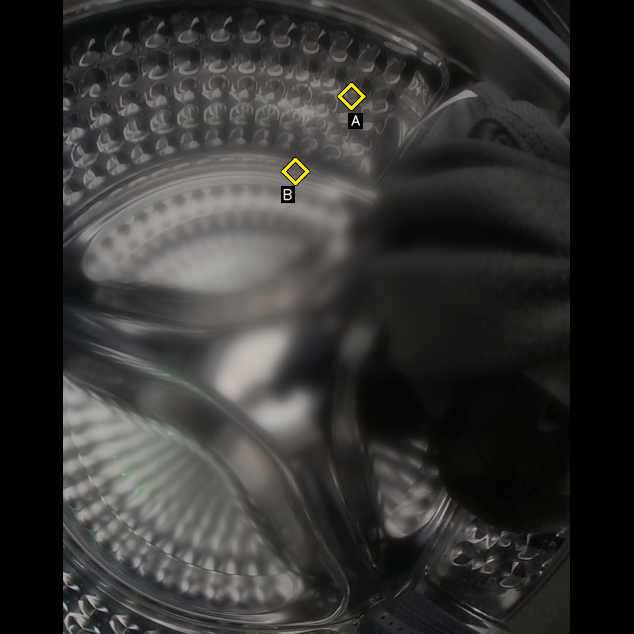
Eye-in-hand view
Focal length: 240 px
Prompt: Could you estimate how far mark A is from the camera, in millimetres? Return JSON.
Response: {"estimate_mm": 170}

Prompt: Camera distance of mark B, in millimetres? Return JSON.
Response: {"estimate_mm": 255}

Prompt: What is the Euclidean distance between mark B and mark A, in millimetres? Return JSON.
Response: {"estimate_mm": 108}

